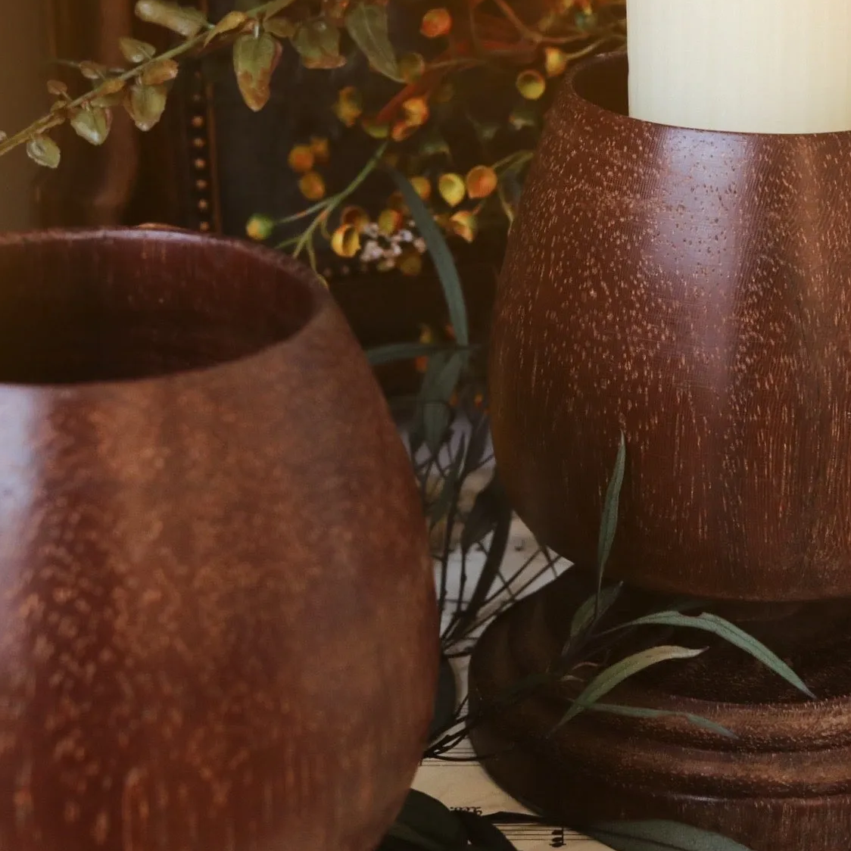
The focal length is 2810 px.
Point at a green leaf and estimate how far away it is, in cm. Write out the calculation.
Position in the image: (728, 638)
Edge pixels: (616, 625), (814, 693)
Span in pixels = sqrt((814 - 616)**2 + (693 - 625)**2) = 209 px
True span ~ 4.1 cm
Depth = focal length * true span / span in pixels = 2810 * 4.1 / 209 = 55.1 cm
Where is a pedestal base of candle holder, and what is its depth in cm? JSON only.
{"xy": [783, 744], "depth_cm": 57.3}
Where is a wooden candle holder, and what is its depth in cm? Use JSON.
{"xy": [755, 464], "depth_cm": 54.9}
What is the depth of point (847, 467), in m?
0.552
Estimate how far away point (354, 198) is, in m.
0.739
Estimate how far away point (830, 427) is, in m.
0.548
